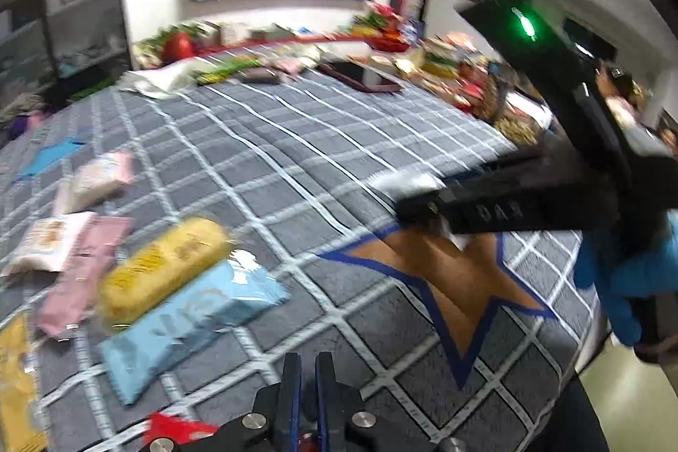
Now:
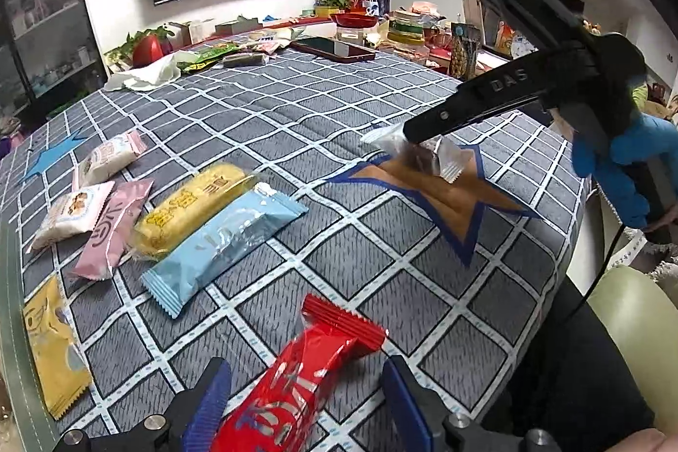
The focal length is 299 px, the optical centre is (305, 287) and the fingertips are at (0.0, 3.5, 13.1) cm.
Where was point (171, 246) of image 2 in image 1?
[131, 318]
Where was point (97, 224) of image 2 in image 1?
[67, 266]
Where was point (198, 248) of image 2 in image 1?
[154, 332]
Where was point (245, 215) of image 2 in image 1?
[211, 297]
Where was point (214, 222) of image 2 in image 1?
[177, 299]
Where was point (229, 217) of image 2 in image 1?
[193, 295]
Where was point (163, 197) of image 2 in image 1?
[136, 246]
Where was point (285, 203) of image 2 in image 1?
[262, 284]
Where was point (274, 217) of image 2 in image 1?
[245, 304]
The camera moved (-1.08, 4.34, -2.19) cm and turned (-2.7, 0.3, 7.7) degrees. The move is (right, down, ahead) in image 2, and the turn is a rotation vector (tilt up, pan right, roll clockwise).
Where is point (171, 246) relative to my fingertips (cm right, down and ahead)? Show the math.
Same point in image 1: (131, 318)
Lens distortion: too large to triangulate
Depth ≈ 15.1 cm
Right of the camera ≈ -7.3 cm
Down from the camera ≈ -2.2 cm
Offset = (right, down, depth) - fingertips = (-7.3, -2.2, 15.1) - (0.0, 3.5, 13.1) = (-7.3, -5.7, 2.0) cm
Between the fingers? no
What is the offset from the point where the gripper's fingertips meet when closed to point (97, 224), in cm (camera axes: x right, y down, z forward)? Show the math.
Same point in image 1: (67, 266)
Lens distortion: too large to triangulate
Depth ≈ 16.4 cm
Right of the camera ≈ -14.1 cm
Down from the camera ≈ -4.2 cm
Offset = (right, down, depth) - fingertips = (-14.1, -4.2, 16.4) - (0.0, 3.5, 13.1) = (-14.1, -7.7, 3.3) cm
Between the fingers? no
